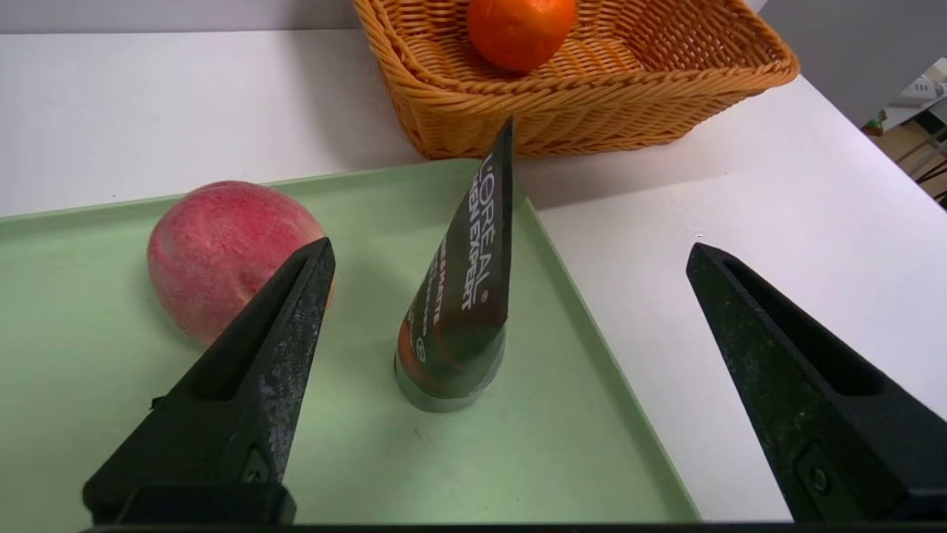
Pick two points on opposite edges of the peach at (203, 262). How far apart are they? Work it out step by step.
True span: about 6.2 cm
Edge pixels: (162, 303), (278, 191)
Apparent span = sqrt((278 - 162)^2 + (303 - 191)^2) = 161 px
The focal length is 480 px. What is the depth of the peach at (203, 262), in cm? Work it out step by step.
Distance from the camera = focal length * true span / apparent span = 480 * 6.2 / 161 = 18.5 cm
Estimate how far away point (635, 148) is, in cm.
37.5
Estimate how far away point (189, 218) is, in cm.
17.8
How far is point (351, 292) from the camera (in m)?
0.255
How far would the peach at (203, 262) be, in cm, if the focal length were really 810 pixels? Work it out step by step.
Distance from the camera = focal length * true span / apparent span = 810 * 6.2 / 161 = 31.2 cm
